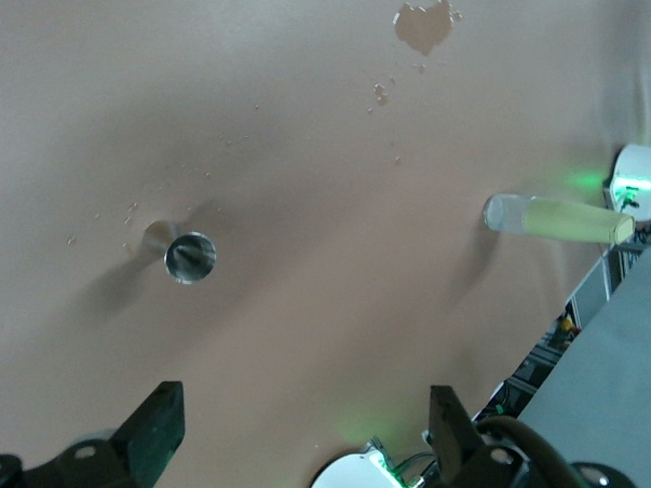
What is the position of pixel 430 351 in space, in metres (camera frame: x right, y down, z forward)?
(0.197, 0.202, 0.782)

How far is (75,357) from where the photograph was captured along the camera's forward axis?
456 mm

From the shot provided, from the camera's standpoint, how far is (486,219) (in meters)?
0.802

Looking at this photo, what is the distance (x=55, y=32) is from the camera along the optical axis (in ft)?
1.307

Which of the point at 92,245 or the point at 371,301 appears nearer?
the point at 92,245

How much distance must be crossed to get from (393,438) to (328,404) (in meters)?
0.187

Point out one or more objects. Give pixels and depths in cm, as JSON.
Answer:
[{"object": "jigger", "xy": [185, 256], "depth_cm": 38.6}]

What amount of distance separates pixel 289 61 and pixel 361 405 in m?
0.546

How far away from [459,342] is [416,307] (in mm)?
162

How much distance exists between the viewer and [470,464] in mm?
102

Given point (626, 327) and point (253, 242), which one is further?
point (626, 327)

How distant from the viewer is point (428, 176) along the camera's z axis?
70.0 centimetres

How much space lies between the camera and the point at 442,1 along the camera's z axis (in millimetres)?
650

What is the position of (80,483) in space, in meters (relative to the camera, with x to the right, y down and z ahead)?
(-0.054, 0.053, 0.092)

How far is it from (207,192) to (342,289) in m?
0.254

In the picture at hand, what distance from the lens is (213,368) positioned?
547 millimetres

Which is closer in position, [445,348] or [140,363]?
[140,363]

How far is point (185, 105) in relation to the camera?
18.61 inches
